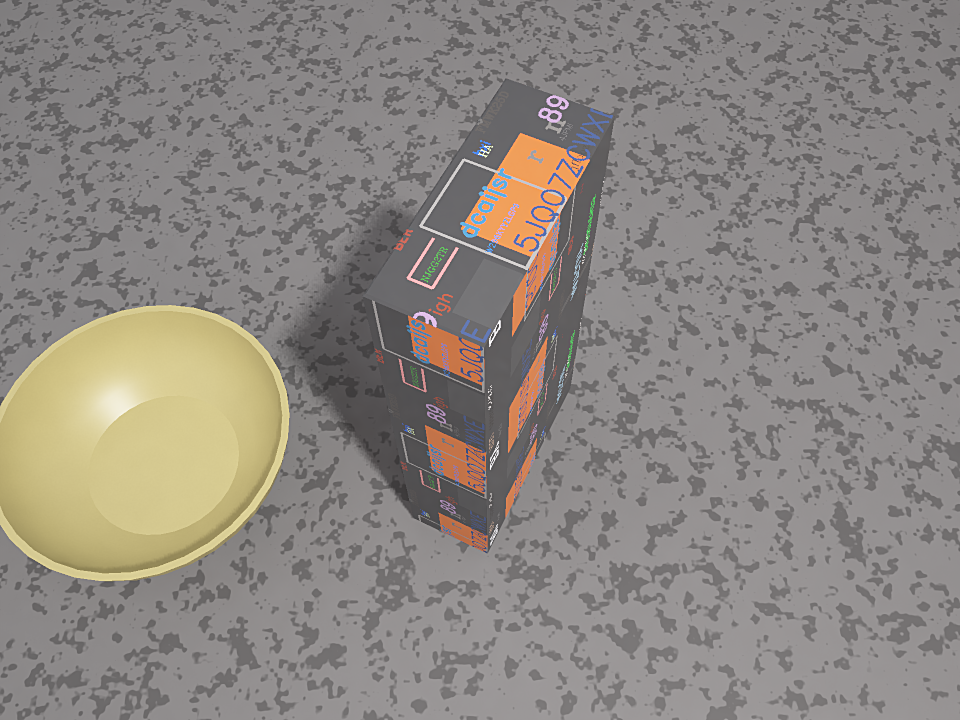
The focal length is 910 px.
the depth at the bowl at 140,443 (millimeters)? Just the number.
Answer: 414
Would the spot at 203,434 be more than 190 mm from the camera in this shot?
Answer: yes
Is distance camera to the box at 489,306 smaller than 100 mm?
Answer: no
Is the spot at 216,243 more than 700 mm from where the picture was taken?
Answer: no
